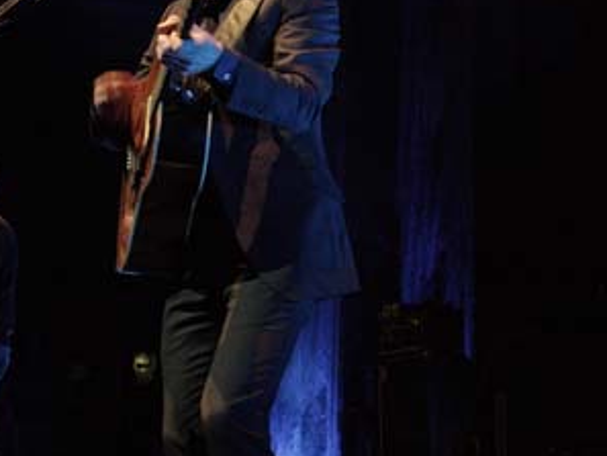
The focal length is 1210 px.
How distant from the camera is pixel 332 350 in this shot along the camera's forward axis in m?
9.31

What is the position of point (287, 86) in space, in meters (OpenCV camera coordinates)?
(-0.03, -0.29, 2.54)

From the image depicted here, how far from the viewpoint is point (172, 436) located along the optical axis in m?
2.71

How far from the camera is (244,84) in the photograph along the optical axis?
8.04 feet

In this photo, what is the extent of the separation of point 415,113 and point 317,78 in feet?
20.7

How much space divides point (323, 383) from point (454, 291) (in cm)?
173

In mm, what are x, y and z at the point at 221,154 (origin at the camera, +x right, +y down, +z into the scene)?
(-172, -156, 2586)

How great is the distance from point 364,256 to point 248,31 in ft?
21.8

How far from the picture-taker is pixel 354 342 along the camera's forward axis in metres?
9.19

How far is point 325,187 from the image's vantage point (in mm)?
2694

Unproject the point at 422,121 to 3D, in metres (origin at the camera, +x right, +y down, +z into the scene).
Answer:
(0.87, -0.78, 8.80)

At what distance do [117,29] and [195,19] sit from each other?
794 cm

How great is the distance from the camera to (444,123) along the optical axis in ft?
27.7

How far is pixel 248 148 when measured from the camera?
259 cm

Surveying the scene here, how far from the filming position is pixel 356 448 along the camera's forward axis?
8.84 m

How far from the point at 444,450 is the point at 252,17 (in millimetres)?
5596

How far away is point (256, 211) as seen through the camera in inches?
101

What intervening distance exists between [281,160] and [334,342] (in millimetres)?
6780
